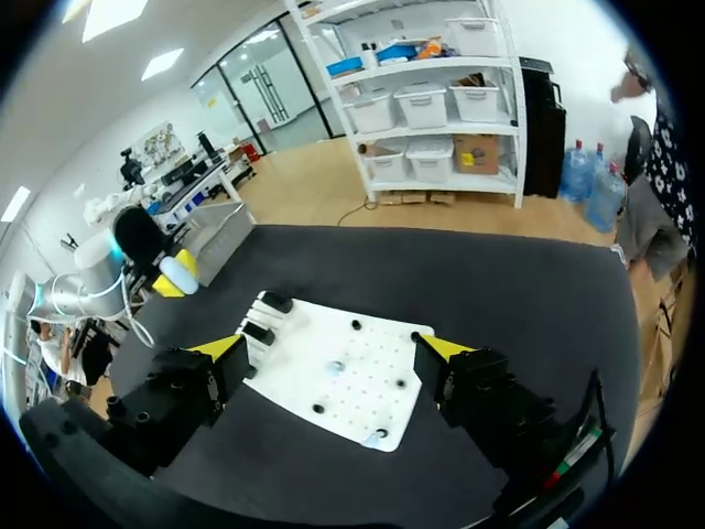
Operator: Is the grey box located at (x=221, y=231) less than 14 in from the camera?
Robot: No.
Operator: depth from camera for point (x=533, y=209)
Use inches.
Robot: 46.1 in.
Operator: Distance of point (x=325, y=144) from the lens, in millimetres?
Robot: 3295 mm.
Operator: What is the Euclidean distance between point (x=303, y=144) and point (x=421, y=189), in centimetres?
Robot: 291.2 cm.
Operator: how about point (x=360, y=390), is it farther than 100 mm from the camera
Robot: Yes.
